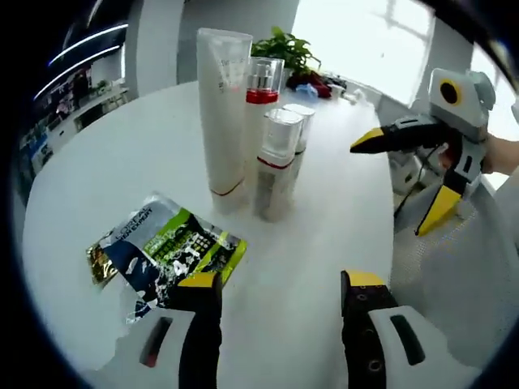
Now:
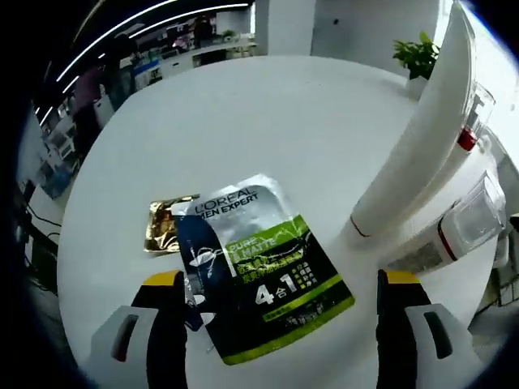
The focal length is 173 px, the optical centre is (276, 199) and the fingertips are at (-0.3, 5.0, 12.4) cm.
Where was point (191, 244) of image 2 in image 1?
[122, 260]
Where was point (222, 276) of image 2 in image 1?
[148, 269]
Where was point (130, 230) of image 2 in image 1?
[78, 277]
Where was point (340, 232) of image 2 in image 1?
[213, 204]
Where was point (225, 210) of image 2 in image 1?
[134, 228]
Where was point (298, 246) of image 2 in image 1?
[188, 226]
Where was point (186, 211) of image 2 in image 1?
[110, 241]
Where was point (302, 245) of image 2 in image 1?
[190, 224]
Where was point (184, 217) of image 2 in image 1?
[111, 246]
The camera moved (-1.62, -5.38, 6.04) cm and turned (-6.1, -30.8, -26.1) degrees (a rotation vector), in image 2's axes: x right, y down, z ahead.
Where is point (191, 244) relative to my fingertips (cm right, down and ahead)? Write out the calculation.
Match in image 1: (122, 260)
Lens distortion: too large to triangulate
Depth: about 13.7 cm
Right of the camera: about -7.5 cm
Down from the camera: about 4.0 cm
From the fingertips = (right, down, depth) - fingertips = (-7.5, 4.0, 13.7) - (-0.3, 5.0, 12.4) = (-7.2, -1.0, 1.3) cm
Would closing now pinch that exact spot? no
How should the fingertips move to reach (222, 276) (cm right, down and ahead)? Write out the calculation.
Match in image 1: (148, 269)
Lens distortion: too large to triangulate
Depth: about 12.4 cm
Right of the camera: about -4.3 cm
Down from the camera: about 6.2 cm
From the fingertips = (right, down, depth) - fingertips = (-4.3, 6.2, 12.4) - (-0.3, 5.0, 12.4) = (-4.0, 1.2, 0.0) cm
Would closing now pinch that exact spot? maybe
